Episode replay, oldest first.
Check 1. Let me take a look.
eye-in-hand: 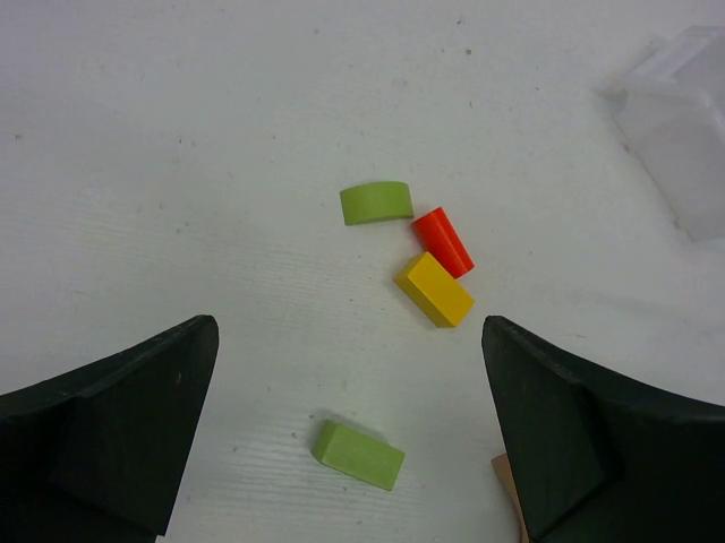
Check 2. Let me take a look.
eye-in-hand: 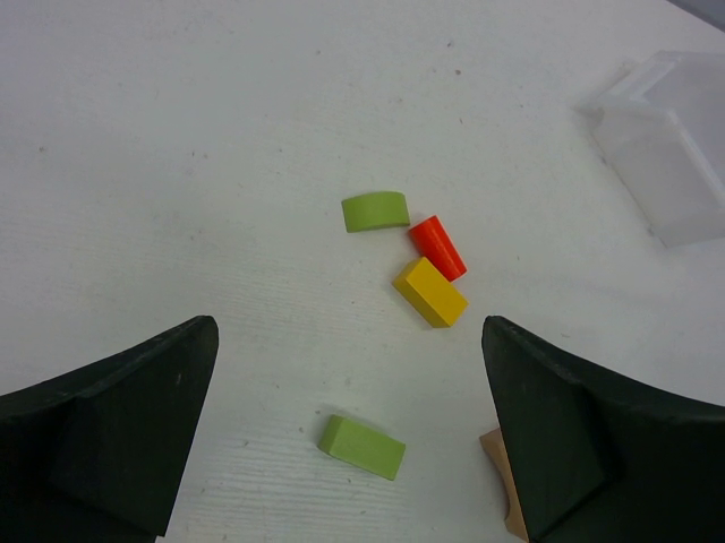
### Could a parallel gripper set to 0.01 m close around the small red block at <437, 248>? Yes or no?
No.

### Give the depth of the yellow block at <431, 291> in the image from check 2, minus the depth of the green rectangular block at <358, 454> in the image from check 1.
0.051 m.

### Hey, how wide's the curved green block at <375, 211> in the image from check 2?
0.027 m.

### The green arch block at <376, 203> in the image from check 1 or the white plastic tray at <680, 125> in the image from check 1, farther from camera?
The white plastic tray.

